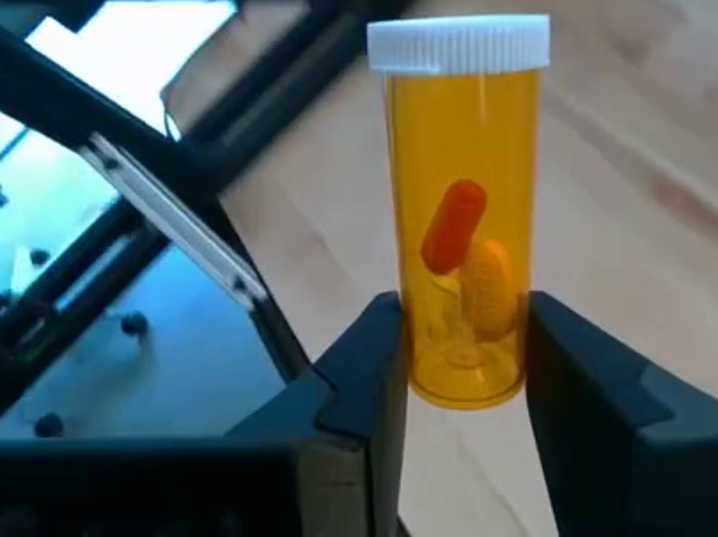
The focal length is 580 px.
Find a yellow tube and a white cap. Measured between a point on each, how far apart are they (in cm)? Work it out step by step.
Yellow tube: at (461, 64), depth ≈ 7.9 cm
White cap: at (493, 43), depth ≈ 7.8 cm
Difference across the image ≈ 0.5 cm
Depth difference = 7.9 - 7.8 = 0.1 cm
Distance = √(difference across the image² + depth difference²) = √(0.5² + 0.1²) = 0.5 cm
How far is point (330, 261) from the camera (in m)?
0.385
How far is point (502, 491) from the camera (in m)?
0.279
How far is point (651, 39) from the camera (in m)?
0.346
